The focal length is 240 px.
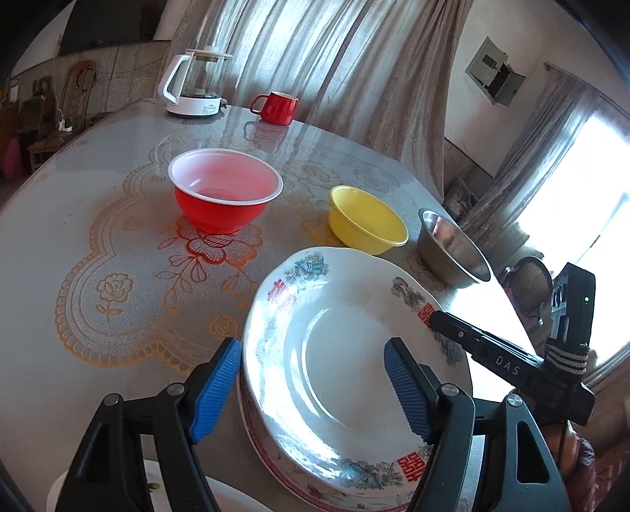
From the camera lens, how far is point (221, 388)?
0.086 metres

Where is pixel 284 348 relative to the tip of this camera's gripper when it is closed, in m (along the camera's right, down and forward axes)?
(-0.019, 0.015, 0.028)

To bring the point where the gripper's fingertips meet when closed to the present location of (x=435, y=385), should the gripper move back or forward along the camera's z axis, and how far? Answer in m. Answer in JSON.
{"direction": "back", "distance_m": 0.056}

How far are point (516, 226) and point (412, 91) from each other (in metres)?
1.569

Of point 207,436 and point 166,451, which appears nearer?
point 166,451

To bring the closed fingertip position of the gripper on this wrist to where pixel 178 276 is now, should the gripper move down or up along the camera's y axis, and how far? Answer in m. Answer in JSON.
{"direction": "up", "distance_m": 0.033}

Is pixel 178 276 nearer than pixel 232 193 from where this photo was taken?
Yes

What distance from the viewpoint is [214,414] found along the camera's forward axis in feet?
0.246

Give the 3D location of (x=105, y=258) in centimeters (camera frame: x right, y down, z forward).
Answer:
(-17.9, -1.4, 15.0)

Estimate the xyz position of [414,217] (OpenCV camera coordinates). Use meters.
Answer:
(0.217, -0.123, 0.477)

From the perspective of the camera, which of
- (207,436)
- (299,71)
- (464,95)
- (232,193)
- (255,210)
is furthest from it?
(464,95)

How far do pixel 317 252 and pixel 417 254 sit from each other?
24.1 cm

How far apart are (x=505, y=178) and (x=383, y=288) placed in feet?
8.133

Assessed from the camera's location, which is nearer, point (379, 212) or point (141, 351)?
point (141, 351)

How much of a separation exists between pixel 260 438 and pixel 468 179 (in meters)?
3.090

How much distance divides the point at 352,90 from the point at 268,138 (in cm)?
142.0

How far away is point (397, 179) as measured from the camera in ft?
2.072

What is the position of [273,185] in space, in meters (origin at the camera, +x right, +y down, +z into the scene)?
(-0.040, -0.091, 0.231)

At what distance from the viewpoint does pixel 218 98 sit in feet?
1.363

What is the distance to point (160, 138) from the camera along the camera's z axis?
0.307m

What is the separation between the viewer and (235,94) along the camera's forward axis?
1.264m

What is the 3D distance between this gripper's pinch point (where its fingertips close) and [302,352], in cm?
4.5

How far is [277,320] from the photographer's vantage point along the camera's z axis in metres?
0.158

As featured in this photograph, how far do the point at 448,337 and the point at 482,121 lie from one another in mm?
2816

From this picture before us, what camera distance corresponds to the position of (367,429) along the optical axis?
14.8cm

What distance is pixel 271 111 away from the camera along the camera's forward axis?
0.521m

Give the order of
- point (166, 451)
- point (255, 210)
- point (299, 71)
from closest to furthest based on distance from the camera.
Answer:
point (166, 451)
point (255, 210)
point (299, 71)
